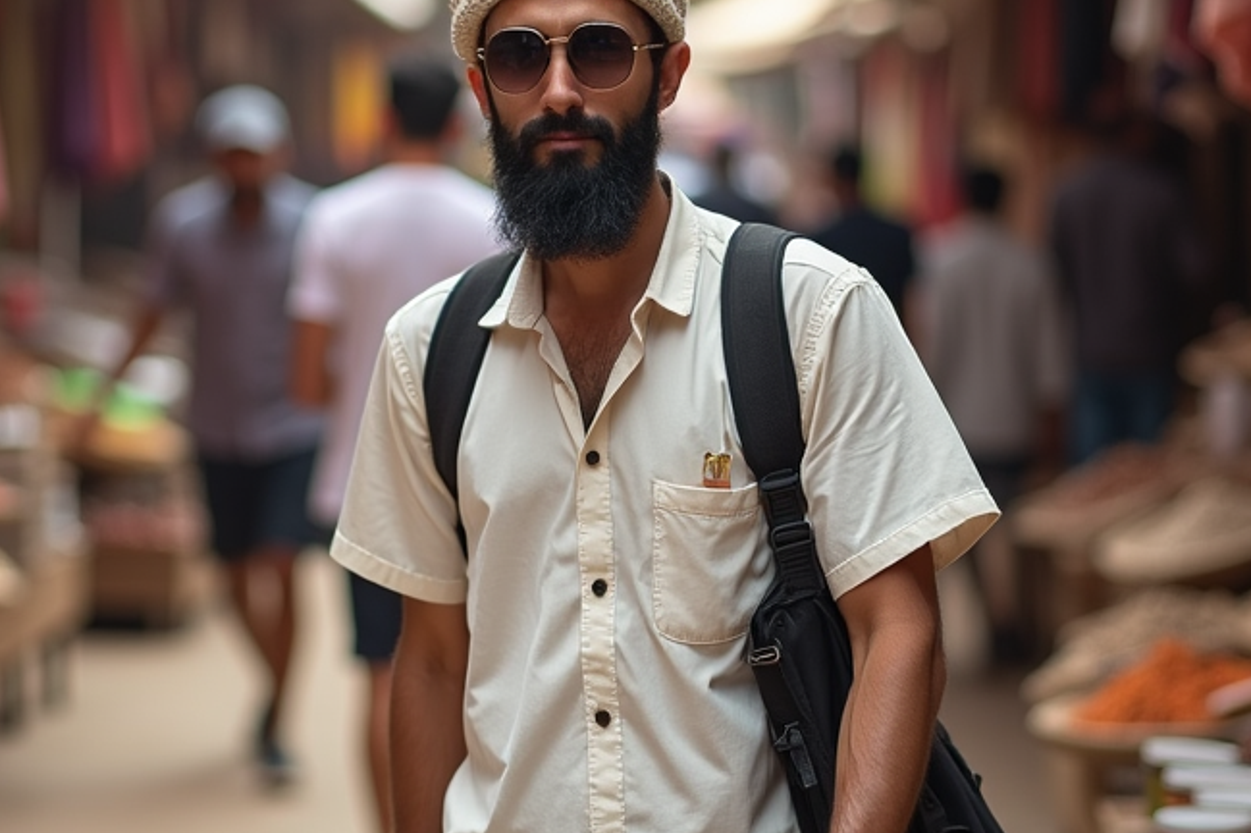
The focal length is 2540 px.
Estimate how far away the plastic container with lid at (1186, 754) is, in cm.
473.0
